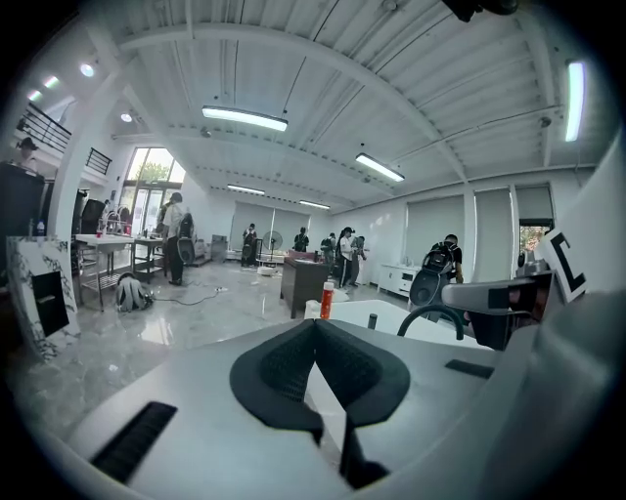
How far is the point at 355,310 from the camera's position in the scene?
47.41 inches

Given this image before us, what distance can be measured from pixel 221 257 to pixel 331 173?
17.169 feet

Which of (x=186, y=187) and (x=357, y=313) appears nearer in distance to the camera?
(x=357, y=313)

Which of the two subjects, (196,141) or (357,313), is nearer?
(357,313)

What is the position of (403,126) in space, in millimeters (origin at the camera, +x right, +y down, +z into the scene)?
(1516, -2072, 1868)

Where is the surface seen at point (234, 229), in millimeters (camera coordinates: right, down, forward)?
(-3021, -685, 5202)

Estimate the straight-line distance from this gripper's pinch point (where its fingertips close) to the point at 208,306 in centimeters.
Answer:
257.6

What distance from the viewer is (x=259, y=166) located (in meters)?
3.968

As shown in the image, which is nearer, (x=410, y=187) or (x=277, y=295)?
(x=277, y=295)

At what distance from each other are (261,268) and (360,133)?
4.554 m

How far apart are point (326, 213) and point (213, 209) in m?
4.638

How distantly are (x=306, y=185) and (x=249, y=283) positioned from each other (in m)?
3.833

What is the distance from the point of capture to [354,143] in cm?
260.6

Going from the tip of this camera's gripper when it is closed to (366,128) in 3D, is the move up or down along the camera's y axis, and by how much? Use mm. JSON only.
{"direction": "up", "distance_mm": 2190}

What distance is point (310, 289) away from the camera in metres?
2.151

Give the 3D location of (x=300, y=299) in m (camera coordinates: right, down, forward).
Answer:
(-0.196, 0.757, 2.107)

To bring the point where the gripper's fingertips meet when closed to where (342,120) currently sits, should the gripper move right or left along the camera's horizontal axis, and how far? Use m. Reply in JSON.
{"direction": "right", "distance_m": 0.480}

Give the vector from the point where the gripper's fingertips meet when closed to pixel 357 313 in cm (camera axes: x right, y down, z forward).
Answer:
(36.2, 51.3, 107.1)

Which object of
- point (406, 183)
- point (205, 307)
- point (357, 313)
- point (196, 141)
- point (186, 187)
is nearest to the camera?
point (357, 313)

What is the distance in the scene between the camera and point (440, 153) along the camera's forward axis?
86.59 inches

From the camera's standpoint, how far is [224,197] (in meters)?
5.215

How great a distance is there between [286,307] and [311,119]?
131.20 inches

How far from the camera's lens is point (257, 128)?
234.2 cm

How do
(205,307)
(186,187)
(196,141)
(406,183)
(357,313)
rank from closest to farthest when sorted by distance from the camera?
(357,313) → (205,307) → (196,141) → (406,183) → (186,187)

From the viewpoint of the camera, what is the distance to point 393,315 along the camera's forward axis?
43.14 inches

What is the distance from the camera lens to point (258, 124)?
181.3 cm

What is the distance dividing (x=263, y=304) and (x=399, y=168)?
14.240ft
